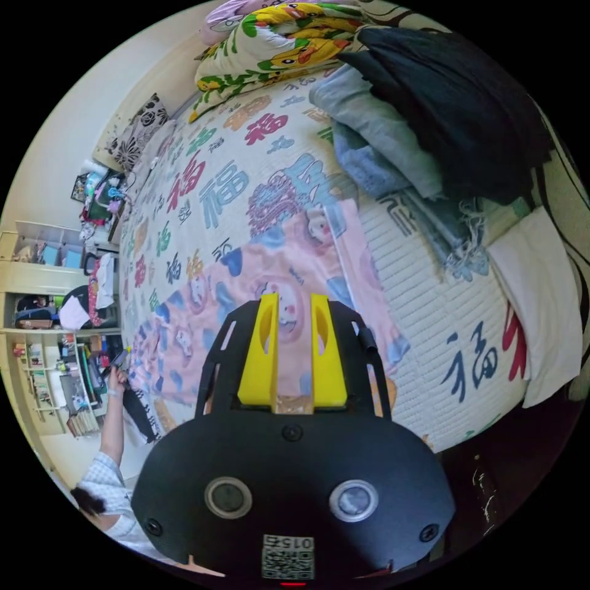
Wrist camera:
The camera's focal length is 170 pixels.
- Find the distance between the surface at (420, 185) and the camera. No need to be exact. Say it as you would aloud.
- thirteen centimetres
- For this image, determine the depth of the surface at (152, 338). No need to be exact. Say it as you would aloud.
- forty-one centimetres
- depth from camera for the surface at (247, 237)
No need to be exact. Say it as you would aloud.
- twenty-six centimetres
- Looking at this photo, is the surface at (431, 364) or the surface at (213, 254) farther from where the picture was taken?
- the surface at (213, 254)
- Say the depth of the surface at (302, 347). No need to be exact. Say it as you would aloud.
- twenty-two centimetres
